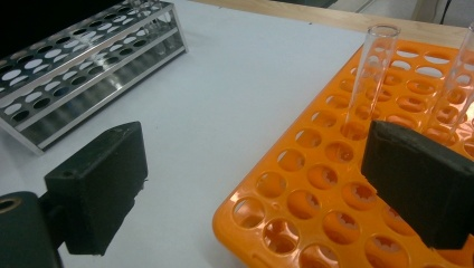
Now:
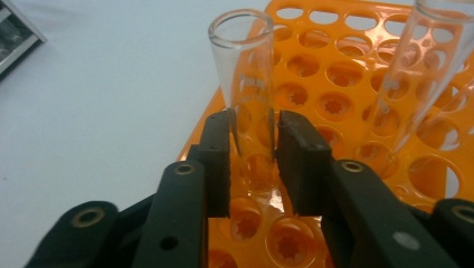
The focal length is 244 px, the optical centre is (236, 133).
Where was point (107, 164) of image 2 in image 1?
[226, 130]
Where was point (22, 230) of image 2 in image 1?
[167, 158]
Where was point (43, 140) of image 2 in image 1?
[182, 109]
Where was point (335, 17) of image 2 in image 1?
[416, 54]
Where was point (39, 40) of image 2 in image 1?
[184, 51]
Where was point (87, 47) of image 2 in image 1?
[216, 59]
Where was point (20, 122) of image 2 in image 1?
[168, 97]
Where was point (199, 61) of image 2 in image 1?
[299, 78]
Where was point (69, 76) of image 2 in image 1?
[202, 74]
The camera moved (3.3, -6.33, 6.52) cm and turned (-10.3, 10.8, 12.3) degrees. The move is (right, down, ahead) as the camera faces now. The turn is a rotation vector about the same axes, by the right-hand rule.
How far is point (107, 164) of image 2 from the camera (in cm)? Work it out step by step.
Match in image 1: (226, 130)
Lens distortion: small
With the camera's turn undone = (226, 130) rotated by (10.3, -10.8, -12.3) degrees = (173, 93)
Parallax in y = 93 - 164 = -71 px
Pixels from centre = 93 - 133 = -40 px
Depth = (focal length * move down - pixels from centre * move ahead) / parallax = (244 * (-6.33) - (-40) * 6.52) / (-71) = (-1544.52 - (-260.8)) / (-71) = -1283.72 / (-71) = 18.1 cm
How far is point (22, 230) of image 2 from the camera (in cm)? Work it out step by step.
Match in image 1: (167, 158)
Lens distortion: small
With the camera's turn undone = (167, 158) rotated by (10.3, -10.8, -12.3) degrees = (118, 135)
Parallax in x = 118 - 22 = 96 px
Pixels from centre = 118 - 236 = -118 px
Depth = (focal length * move right - pixels from centre * move ahead) / parallax = (244 * 3.3 - (-118) * 6.52) / 96 = (805.2 - (-769.36)) / 96 = 1574.56 / 96 = 16.4 cm
